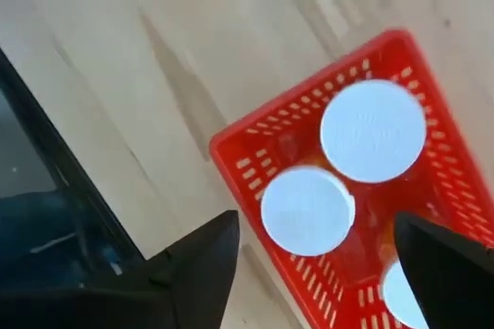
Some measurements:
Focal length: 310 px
Sorting the image centre and the white cap at x=374, y=128 by x descending, which comes first, the object or the centre?
the object

The basket at x=331, y=280 would end up on which side, right or left, if the picture were turned through 180°?
left

To drag the basket at x=331, y=280 toward the middle of the image, which side of it do you hold, right or left?
left

